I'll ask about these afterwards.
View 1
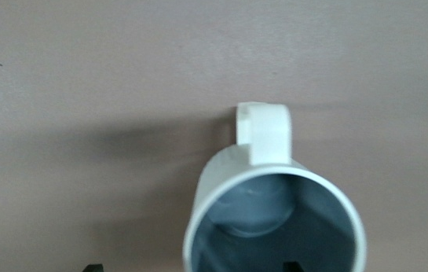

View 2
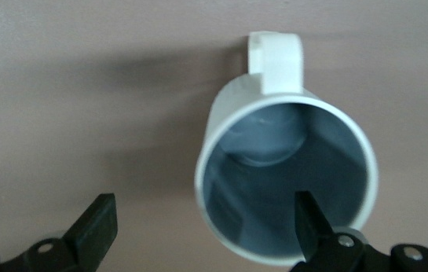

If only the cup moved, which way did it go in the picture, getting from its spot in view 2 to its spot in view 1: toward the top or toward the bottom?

toward the bottom

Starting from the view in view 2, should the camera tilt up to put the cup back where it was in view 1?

yes

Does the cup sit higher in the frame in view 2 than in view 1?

yes

